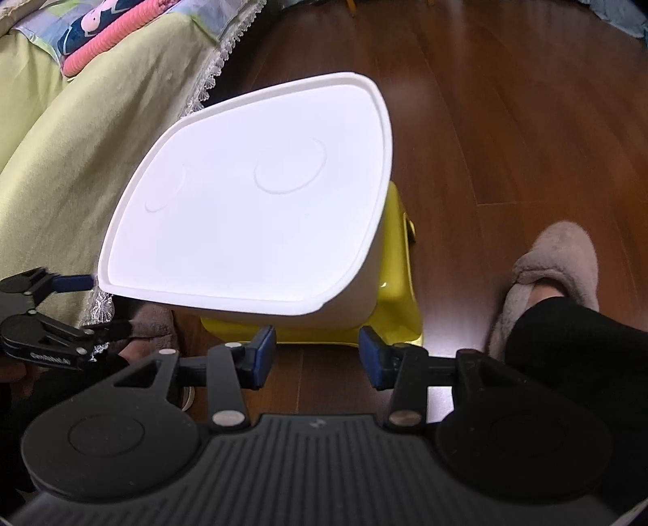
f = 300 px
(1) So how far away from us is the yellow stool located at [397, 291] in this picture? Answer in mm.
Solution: 284 mm
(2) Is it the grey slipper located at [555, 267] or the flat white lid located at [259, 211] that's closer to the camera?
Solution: the flat white lid
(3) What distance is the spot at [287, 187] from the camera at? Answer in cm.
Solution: 21.5 cm
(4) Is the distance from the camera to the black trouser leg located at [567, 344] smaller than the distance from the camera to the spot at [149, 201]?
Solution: yes
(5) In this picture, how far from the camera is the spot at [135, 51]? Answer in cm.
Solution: 44.7 cm
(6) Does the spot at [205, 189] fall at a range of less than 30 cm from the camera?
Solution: yes
